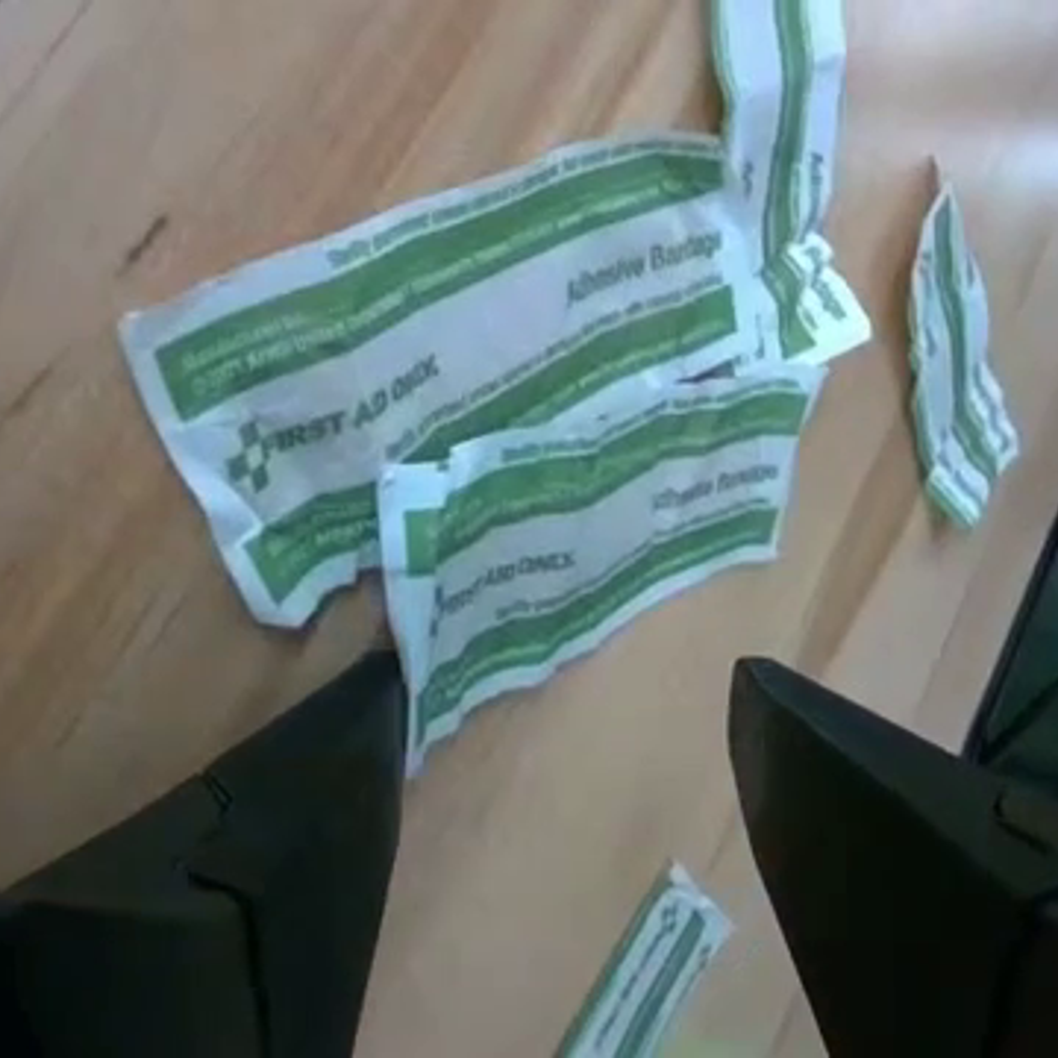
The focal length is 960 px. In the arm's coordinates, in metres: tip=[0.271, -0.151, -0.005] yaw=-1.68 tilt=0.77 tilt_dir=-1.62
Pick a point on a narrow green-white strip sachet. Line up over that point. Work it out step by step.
Narrow green-white strip sachet: at (571, 518)
Spot straight below the gripper: (501, 674)
Offset right in the picture ≈ 0.009 m
Offset up in the picture ≈ 0.018 m
Picture right, in the arm's axes = (cos(yaw), sin(yaw)) = (cos(-1.68), sin(-1.68)) = (-0.109, -0.994)
Picture up, in the arm's axes = (-sin(yaw), cos(yaw)) = (0.994, -0.109)
Move = offset right · picture right + offset up · picture up = 0.009 · (-0.109, -0.994) + 0.018 · (0.994, -0.109) = (0.017, -0.011) m
Goal = tip + move = (0.271, -0.151) + (0.017, -0.011) = (0.288, -0.162) m
Length of the move = √(0.017² + (-0.011)²) = 0.02025 m
Already lined up (within 0.02 m)? 0.02025 ≥ 0.02, so no
